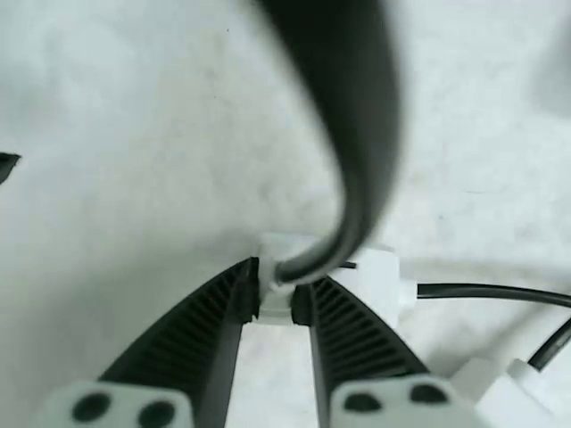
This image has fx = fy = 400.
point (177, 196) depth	14.3 cm
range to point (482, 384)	12.8 cm
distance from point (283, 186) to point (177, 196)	3.8 cm
